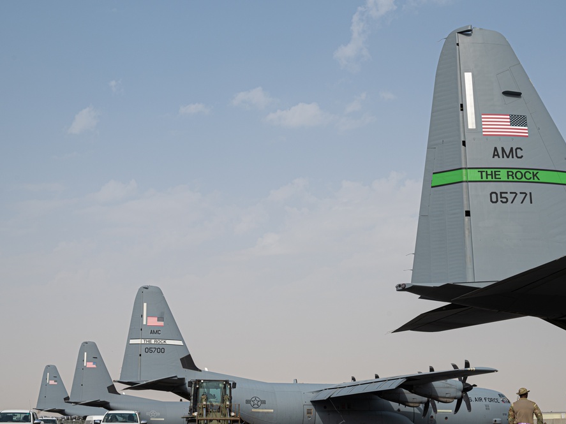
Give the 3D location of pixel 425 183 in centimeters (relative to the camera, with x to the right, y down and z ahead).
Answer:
(240, -48, 1027)

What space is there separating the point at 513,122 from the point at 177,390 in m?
19.9

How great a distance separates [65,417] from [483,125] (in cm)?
4547

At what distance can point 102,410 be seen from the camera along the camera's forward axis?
4004 cm

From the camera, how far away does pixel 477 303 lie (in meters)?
9.10

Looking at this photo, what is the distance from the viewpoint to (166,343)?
88.8 feet

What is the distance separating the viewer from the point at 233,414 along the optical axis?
75.6 feet

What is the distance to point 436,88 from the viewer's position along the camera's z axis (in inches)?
420

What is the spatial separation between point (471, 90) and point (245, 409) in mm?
18035

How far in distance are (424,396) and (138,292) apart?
13123 mm

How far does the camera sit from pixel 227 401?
22926 millimetres

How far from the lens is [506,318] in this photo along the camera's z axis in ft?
35.9

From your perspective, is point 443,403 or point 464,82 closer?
point 464,82

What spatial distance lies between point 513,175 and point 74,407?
122ft

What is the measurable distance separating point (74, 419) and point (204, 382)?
79.2ft

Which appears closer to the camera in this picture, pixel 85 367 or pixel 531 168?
pixel 531 168

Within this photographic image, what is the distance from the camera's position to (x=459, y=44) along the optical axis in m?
10.8

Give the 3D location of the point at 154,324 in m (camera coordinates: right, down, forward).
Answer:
(-5.72, 5.01, 27.21)

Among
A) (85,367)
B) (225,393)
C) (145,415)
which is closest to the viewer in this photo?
(225,393)

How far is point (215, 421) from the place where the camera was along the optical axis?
882 inches

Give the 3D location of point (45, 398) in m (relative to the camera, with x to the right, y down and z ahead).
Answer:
(-15.62, 12.26, 40.23)

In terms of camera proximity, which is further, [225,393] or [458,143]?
[225,393]

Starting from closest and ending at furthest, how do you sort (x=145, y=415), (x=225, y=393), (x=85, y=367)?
1. (x=225, y=393)
2. (x=145, y=415)
3. (x=85, y=367)
